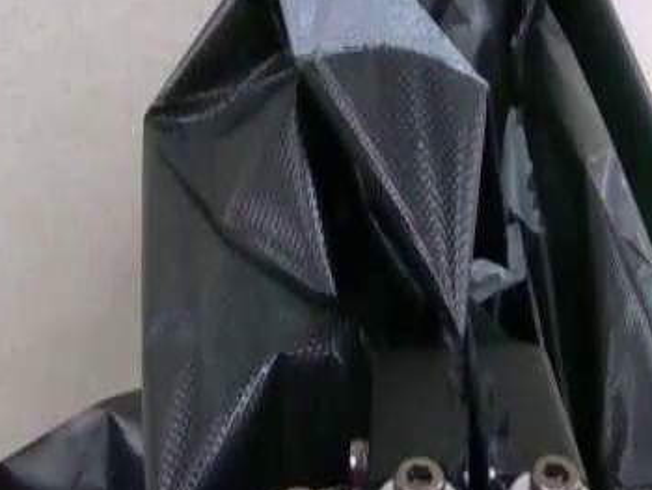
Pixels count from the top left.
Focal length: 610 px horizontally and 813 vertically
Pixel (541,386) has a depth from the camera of 10.6cm.
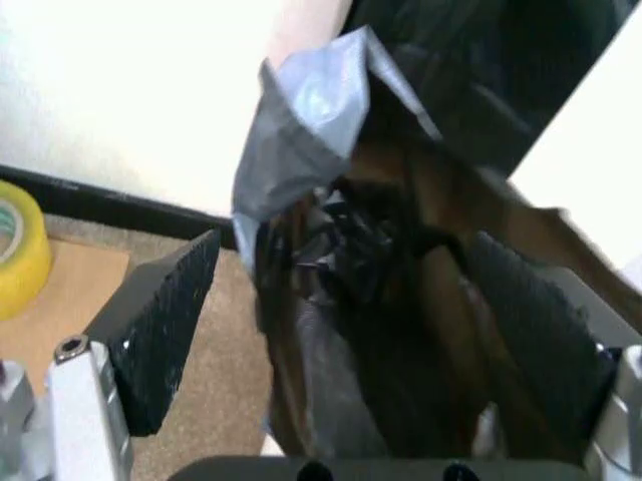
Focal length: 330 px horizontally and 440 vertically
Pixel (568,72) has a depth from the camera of 33.2cm.
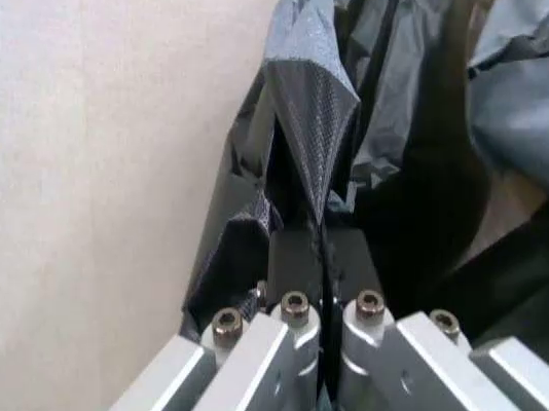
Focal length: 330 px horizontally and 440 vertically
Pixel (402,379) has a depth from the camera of 7.6cm.
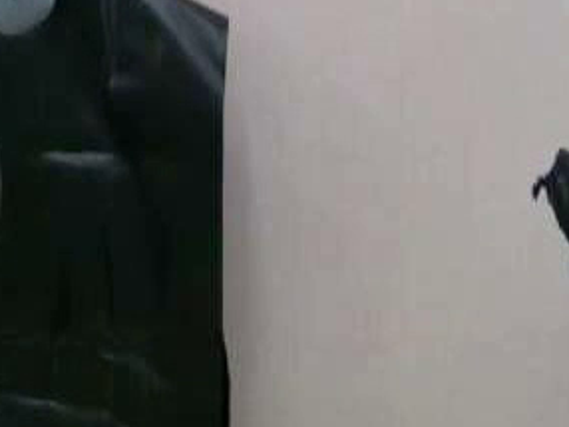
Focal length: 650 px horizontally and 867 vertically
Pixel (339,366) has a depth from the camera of 51.1cm.
